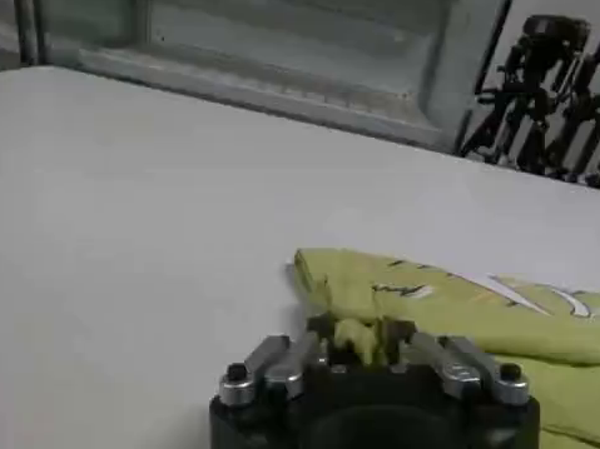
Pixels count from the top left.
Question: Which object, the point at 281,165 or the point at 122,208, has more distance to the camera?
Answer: The point at 281,165

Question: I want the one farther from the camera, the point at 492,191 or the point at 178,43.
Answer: The point at 178,43

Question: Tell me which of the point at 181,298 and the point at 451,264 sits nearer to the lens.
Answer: The point at 181,298

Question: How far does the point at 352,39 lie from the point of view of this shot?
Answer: Approximately 1.268 meters

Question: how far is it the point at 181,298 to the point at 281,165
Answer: Approximately 0.238 meters

